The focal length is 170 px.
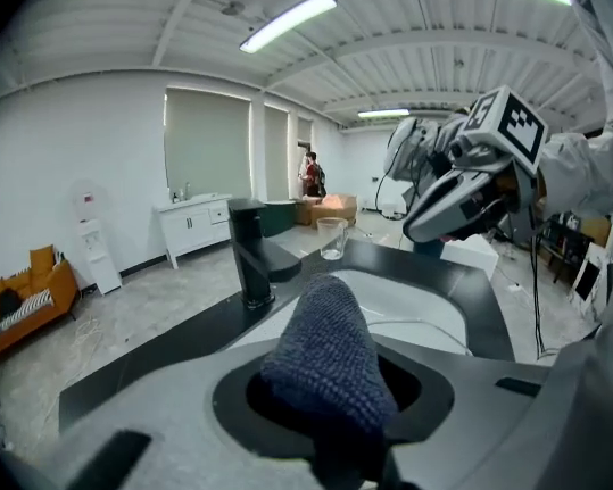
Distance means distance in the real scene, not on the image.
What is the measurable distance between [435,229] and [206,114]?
3.359 metres

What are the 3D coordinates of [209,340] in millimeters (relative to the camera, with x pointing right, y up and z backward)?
(-140, -133, -212)

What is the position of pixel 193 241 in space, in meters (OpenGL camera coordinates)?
(-1.504, 0.054, -2.122)

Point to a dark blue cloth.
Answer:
(323, 347)

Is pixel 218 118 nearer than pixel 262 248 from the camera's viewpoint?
No

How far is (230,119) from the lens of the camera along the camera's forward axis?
2503 millimetres

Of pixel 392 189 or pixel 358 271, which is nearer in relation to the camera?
pixel 358 271

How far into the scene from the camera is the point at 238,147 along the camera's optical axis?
2.791 metres

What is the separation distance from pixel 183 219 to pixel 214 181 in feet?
3.287

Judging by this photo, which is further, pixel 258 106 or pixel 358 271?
pixel 258 106

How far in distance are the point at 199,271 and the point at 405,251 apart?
2163mm

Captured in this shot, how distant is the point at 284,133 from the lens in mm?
3418

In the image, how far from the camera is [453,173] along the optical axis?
16.8 centimetres

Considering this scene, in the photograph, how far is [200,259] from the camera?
7.154 feet

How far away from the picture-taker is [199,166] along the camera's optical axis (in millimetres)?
2379

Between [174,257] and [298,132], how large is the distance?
11.698 feet

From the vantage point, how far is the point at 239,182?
3002 mm

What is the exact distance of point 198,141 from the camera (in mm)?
2245
